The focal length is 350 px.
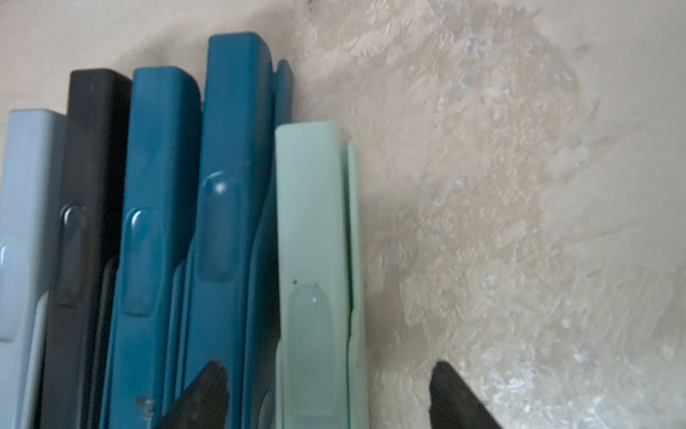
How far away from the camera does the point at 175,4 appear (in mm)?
163

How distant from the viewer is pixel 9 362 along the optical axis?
125mm

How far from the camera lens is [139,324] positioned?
118 millimetres

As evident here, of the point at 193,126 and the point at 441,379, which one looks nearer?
the point at 441,379

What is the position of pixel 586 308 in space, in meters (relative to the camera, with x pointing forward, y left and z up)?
(0.128, -0.086, -0.030)

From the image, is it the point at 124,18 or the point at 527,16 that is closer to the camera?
the point at 527,16

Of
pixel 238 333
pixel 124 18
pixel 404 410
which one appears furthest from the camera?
pixel 124 18

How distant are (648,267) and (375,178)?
0.326ft

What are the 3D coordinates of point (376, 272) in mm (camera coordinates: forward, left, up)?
(140, -13, -21)

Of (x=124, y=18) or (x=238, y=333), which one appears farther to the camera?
(x=124, y=18)

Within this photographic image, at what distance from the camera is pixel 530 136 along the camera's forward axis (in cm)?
13.5

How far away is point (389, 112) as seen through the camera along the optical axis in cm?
14.3

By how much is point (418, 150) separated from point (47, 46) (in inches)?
7.89

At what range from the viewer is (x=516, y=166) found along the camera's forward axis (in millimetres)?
135

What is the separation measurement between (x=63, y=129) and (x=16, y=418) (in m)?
0.101

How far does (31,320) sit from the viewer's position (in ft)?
0.416

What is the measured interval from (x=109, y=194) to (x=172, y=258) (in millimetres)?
35

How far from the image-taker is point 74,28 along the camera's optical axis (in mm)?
171

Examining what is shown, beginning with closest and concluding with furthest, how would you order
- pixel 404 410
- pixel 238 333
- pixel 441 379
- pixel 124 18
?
pixel 441 379
pixel 238 333
pixel 404 410
pixel 124 18

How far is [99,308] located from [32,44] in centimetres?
15.1

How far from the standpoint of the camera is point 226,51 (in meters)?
0.119

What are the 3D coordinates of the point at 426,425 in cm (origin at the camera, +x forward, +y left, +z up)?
(13.3, -3.0, -7.2)

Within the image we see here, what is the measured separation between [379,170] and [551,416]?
0.101 meters
